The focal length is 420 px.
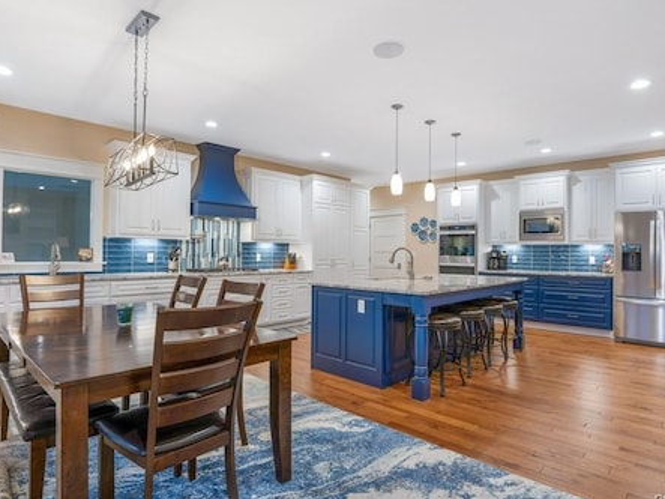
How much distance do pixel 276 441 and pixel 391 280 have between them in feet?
8.38

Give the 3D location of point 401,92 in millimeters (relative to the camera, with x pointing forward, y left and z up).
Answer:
(3784, -634, 1426)

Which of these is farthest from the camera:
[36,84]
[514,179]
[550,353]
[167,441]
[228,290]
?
[514,179]

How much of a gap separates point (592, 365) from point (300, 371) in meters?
3.01

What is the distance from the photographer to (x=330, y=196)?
715cm

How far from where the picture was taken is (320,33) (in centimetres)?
279

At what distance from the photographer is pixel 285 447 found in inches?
86.1

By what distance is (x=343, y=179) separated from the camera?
7.75 meters

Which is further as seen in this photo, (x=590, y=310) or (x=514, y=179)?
(x=514, y=179)

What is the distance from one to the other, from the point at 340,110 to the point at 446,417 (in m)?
3.03

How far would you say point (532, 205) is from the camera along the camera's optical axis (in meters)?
6.53

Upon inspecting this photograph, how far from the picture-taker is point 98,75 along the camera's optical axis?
362cm

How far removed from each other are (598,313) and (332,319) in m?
4.05

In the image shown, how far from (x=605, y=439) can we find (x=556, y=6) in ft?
8.75

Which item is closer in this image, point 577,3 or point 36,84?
point 577,3

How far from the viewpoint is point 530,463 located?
7.63 ft

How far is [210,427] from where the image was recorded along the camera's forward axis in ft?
6.06

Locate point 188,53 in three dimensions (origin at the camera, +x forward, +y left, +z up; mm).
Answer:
(3153, 1056, 1446)

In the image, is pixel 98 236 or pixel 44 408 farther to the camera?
pixel 98 236

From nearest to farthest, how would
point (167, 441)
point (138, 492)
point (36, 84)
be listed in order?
point (167, 441) < point (138, 492) < point (36, 84)

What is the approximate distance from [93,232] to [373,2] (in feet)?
13.3

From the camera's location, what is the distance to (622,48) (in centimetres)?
284

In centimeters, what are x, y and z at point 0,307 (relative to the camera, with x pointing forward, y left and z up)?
(405, 304, -53)
